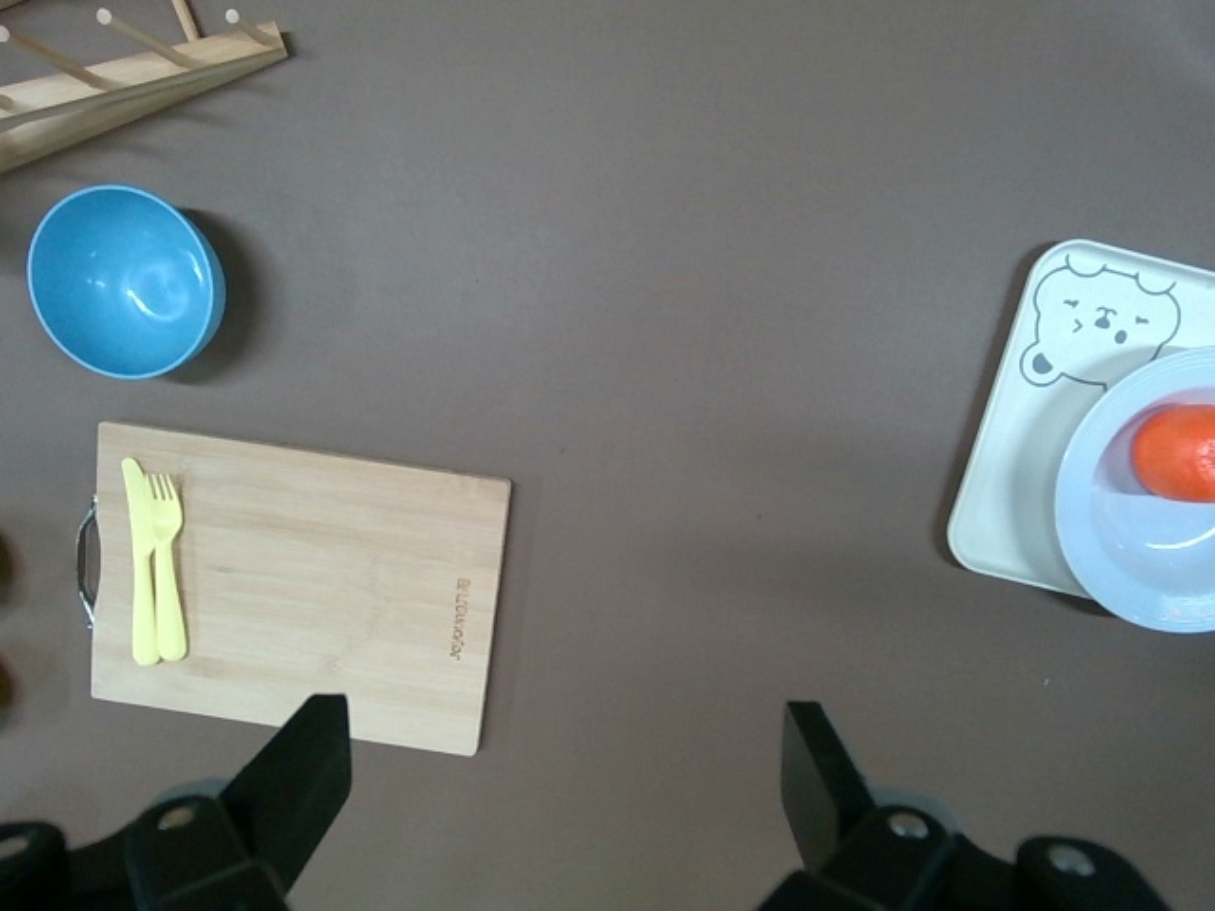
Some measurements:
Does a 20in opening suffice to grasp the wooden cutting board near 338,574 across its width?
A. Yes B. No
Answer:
A
